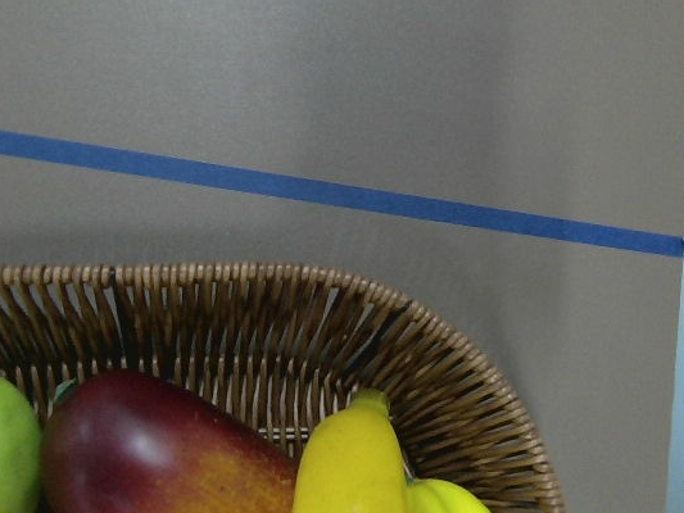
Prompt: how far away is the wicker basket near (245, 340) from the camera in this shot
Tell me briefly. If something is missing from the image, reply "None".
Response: It's about 23.3 centimetres away.

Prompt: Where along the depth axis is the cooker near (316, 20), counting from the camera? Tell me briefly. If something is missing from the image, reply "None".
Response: None

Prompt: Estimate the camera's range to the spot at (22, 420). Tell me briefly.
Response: Depth: 19.3 centimetres.

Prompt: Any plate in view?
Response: No

